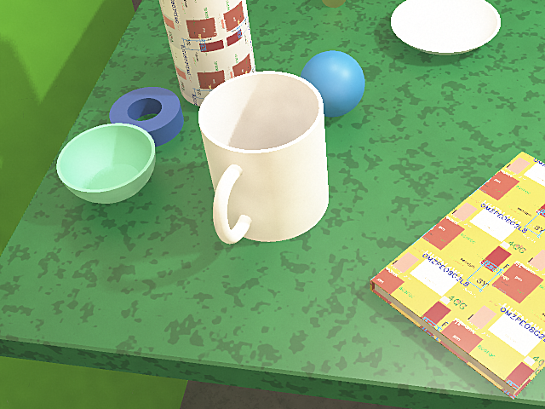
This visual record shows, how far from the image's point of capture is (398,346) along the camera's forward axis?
1.617ft

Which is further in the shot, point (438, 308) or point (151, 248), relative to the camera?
point (151, 248)

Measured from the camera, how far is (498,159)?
1.975 feet

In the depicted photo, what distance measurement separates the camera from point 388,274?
51.8cm

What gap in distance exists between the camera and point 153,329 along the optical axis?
1.712 ft

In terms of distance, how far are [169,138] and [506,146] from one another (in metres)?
0.293

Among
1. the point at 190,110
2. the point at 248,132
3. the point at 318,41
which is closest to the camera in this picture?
the point at 248,132

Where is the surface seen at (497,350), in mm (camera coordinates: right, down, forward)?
(145, 94, 469)

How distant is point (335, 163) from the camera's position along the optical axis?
2.028 feet

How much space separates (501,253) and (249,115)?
0.221 metres

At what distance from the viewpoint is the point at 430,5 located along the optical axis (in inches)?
29.35

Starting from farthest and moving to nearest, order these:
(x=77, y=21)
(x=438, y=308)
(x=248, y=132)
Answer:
1. (x=77, y=21)
2. (x=248, y=132)
3. (x=438, y=308)

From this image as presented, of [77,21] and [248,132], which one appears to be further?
[77,21]

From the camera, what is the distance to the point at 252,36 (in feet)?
2.485

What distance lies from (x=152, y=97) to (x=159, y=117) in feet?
0.099

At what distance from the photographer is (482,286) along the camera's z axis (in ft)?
1.651

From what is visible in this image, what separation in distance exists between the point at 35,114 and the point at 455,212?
1.702 feet

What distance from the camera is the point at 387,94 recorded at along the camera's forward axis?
673mm

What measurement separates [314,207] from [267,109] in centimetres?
8.9

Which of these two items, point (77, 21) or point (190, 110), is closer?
point (190, 110)

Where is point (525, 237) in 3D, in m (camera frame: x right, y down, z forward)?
(0.184, 0.024, 0.529)

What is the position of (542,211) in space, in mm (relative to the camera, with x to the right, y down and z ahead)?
(202, 5, 543)

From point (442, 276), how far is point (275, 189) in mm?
133
